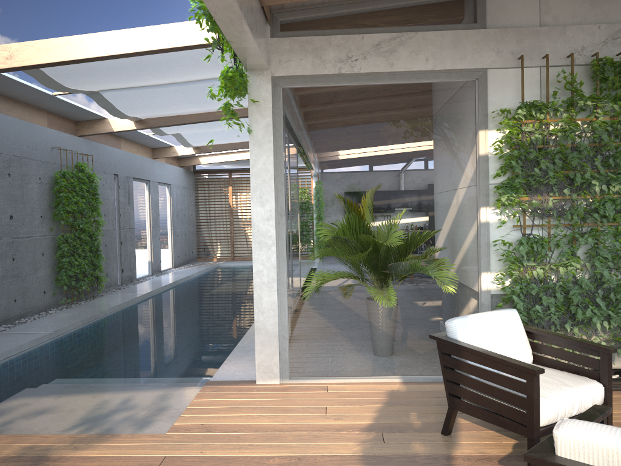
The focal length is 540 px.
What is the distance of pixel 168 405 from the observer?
13.9 feet

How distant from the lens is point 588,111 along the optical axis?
4.51m

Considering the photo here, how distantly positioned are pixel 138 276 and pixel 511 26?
10870 millimetres

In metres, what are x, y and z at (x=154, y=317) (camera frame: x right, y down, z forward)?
(-2.45, 1.33, 8.47)

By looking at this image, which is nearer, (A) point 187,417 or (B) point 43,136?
(A) point 187,417

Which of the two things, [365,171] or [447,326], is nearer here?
[447,326]

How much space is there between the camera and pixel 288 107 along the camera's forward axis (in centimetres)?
465

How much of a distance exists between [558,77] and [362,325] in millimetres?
2566

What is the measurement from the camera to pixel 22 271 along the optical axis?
8.22 m

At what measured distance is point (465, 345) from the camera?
10.9ft

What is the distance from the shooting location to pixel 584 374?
347cm

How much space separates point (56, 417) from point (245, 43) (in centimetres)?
310

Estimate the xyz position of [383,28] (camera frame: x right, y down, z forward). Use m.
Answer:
(0.62, -1.73, 4.55)

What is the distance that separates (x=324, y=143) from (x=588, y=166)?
2.16 metres

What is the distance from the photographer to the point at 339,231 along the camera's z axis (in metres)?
4.67

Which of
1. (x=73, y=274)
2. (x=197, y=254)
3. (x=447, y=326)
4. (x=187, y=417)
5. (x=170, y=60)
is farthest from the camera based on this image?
(x=197, y=254)

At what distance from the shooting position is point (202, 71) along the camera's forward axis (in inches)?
284

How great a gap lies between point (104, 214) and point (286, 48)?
7.83m

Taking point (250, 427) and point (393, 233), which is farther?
point (393, 233)

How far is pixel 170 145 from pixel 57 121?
4839 mm

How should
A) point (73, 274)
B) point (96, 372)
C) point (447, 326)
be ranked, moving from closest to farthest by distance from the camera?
point (447, 326)
point (96, 372)
point (73, 274)

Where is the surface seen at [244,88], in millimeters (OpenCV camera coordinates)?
(-563, -1231, 4598)

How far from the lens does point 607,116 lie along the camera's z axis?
14.8 feet
